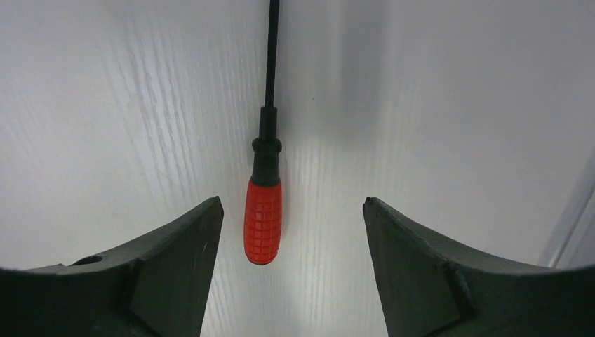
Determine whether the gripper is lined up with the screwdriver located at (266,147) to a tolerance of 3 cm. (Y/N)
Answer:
Y
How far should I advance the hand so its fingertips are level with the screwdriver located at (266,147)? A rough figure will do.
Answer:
The gripper's remaining advance to be level with the screwdriver located at (266,147) is 4 cm.
